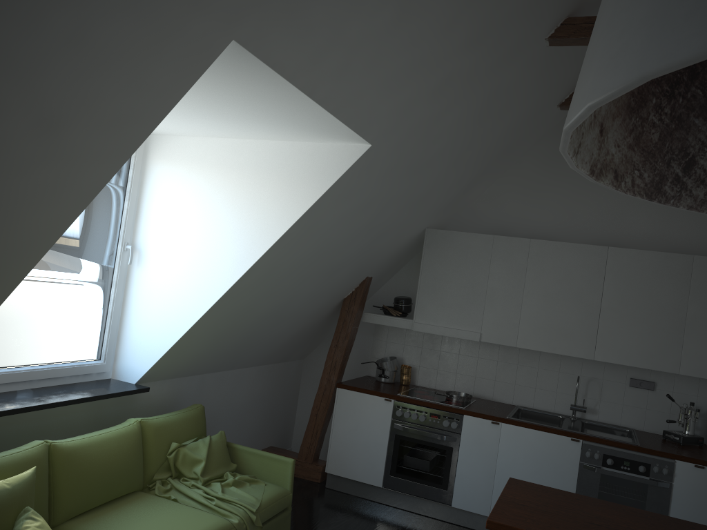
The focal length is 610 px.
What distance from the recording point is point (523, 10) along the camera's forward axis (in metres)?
3.37

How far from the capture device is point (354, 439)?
5192 millimetres

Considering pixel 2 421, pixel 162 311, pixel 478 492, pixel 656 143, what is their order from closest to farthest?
pixel 656 143
pixel 2 421
pixel 162 311
pixel 478 492

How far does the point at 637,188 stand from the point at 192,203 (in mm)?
3454

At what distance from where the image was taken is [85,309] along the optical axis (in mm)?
24163

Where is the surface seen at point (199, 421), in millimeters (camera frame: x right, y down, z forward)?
(-1025, 1044, 4069)

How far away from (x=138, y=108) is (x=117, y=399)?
2.32 m

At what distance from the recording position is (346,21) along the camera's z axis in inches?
97.3

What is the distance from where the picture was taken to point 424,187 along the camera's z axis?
457 cm

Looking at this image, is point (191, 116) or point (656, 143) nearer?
point (656, 143)

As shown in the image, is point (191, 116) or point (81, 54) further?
point (191, 116)

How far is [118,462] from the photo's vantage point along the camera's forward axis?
3.31m

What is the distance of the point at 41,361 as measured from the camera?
22756 mm

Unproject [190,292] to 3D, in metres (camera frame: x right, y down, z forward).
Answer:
(-1.02, 0.17, 3.85)

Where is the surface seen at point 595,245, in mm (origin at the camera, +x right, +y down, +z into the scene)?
(1927, -157, 4877)

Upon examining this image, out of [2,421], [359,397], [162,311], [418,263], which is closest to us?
[2,421]

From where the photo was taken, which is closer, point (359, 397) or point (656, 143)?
point (656, 143)

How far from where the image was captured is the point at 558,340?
194 inches

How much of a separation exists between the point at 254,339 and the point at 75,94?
308cm

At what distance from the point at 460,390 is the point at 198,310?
2.81m

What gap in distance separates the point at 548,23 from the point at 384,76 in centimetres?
138

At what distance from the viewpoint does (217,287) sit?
3.78 m

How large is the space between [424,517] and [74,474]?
2914 mm
